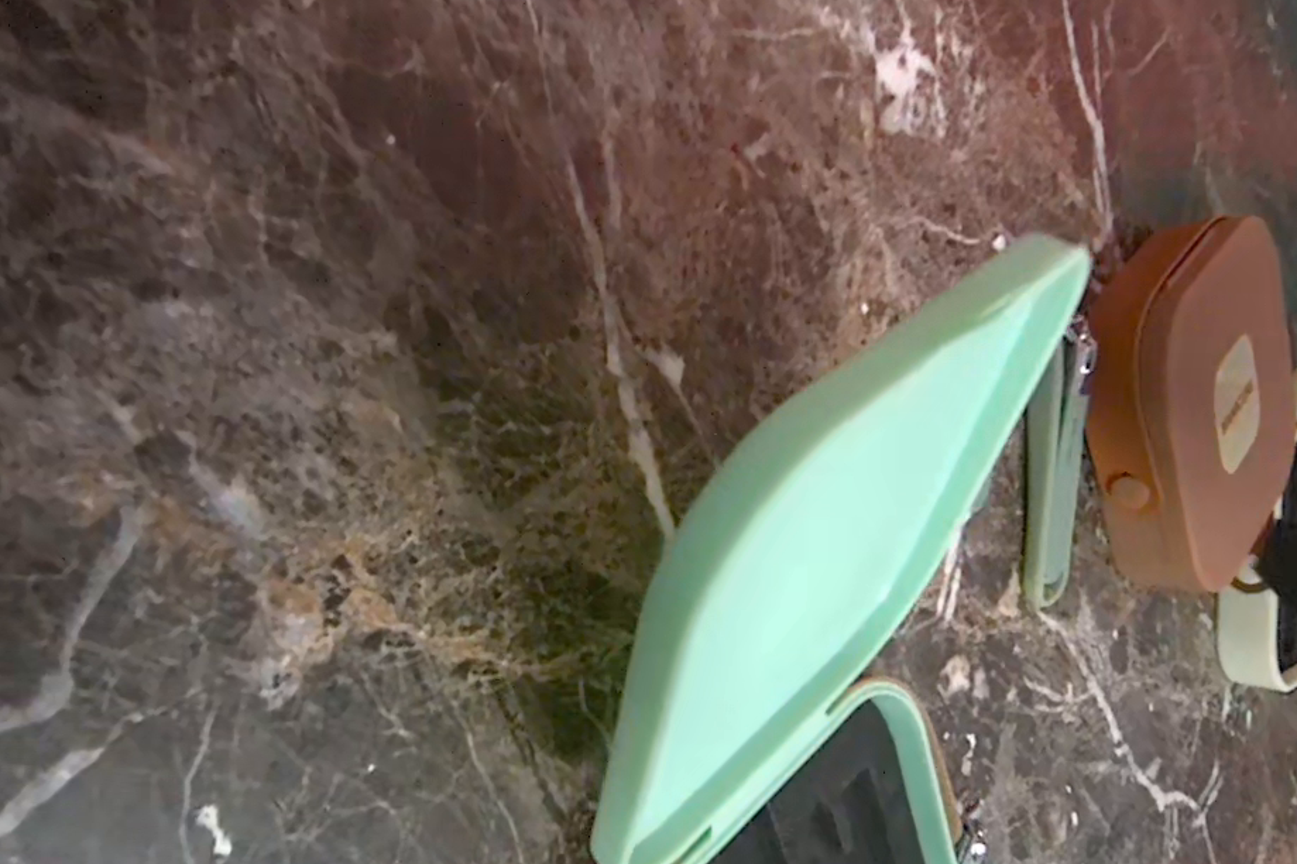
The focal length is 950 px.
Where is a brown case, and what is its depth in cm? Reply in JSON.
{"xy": [1189, 314], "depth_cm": 30.6}
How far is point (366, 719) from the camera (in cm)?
17.0
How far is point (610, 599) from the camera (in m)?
0.203
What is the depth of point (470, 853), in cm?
18.5
